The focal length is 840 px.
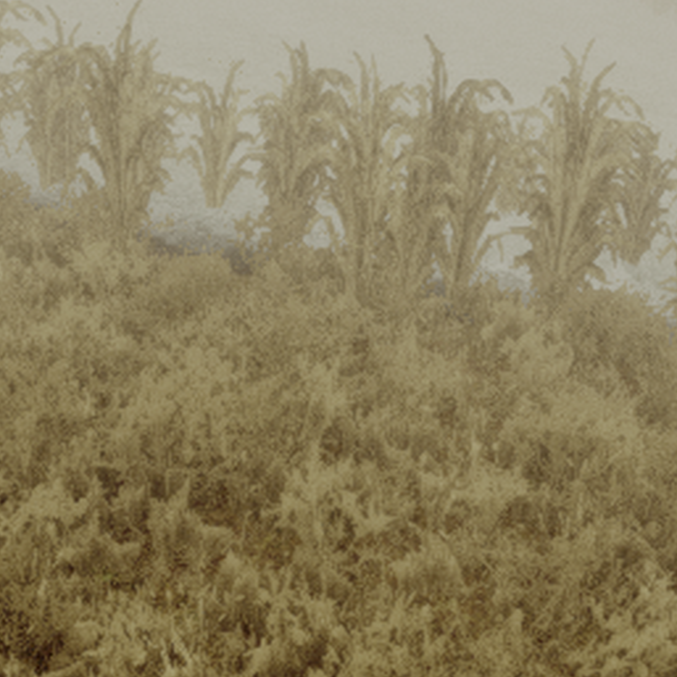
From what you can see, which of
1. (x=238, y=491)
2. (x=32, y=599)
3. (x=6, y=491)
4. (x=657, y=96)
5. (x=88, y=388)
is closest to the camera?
(x=32, y=599)

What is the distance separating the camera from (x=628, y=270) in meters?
7.65

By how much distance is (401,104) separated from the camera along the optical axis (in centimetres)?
1295

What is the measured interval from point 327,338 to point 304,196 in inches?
89.1

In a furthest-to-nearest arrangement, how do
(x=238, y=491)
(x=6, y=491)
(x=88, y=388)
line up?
1. (x=88, y=388)
2. (x=238, y=491)
3. (x=6, y=491)

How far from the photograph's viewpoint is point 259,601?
3.80 meters

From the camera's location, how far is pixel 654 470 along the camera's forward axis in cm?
438

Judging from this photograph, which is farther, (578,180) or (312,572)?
(578,180)

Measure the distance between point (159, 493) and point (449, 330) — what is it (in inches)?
103

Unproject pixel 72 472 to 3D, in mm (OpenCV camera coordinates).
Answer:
(-1281, 625, 4442)

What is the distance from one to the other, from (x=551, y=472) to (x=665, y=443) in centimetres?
85

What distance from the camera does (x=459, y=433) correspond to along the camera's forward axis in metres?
5.28

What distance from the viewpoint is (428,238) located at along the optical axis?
668 cm

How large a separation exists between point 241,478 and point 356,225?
92.5 inches

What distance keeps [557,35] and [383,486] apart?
16.7 metres

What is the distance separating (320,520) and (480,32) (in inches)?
644

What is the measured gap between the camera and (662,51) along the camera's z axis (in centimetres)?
1762

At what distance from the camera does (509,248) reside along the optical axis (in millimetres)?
8085

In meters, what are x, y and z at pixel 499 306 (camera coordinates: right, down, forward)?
(1.17, -0.25, 5.98)

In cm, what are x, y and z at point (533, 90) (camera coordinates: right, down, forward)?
(347, -442, 1421)

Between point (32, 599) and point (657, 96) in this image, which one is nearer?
point (32, 599)

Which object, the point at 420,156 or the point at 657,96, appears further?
the point at 657,96

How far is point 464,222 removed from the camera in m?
6.45
